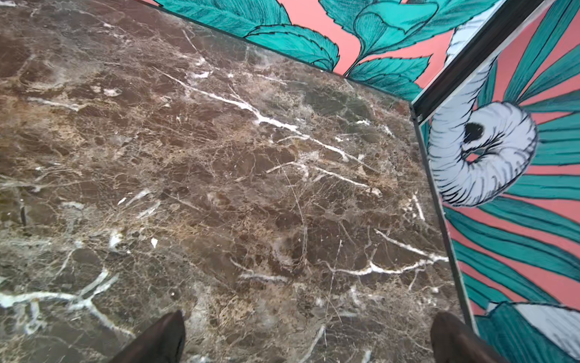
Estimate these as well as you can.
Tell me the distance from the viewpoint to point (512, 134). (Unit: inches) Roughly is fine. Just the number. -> 14
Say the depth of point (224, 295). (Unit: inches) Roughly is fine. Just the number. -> 9
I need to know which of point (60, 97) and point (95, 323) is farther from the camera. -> point (60, 97)
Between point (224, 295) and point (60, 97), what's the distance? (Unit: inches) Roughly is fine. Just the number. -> 10
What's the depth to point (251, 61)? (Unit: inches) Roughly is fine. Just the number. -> 16
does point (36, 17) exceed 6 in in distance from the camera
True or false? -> True.
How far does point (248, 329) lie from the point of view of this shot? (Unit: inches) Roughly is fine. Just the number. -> 9
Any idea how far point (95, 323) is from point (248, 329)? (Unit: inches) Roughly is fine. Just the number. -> 5
